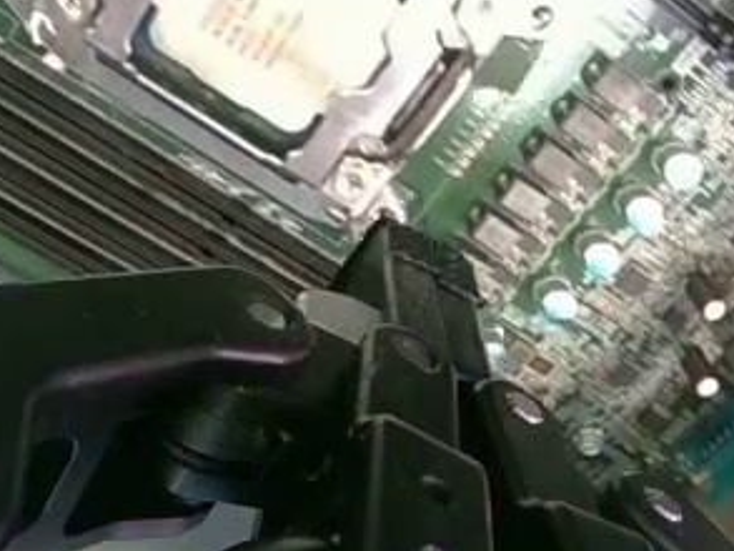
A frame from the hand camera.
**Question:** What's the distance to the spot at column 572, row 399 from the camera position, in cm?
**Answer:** 26.1 cm

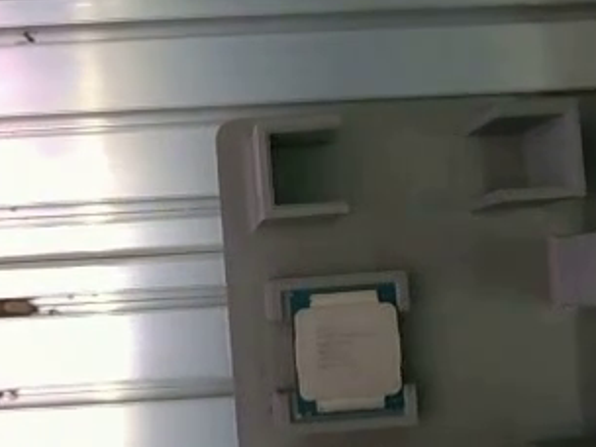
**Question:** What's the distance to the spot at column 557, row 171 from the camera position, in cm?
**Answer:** 32.3 cm

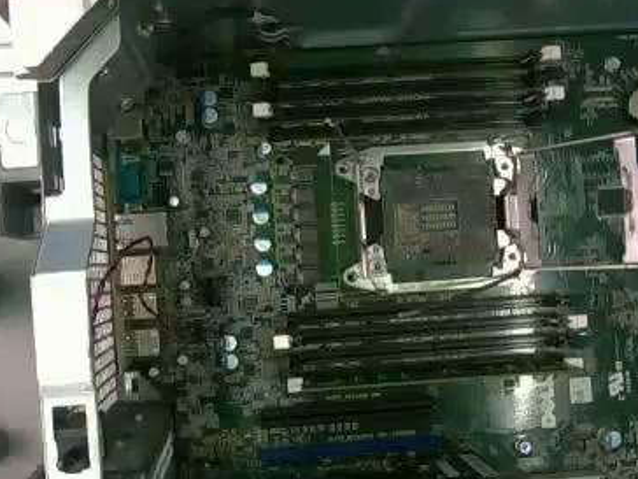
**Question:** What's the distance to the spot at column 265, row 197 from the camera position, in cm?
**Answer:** 35.8 cm

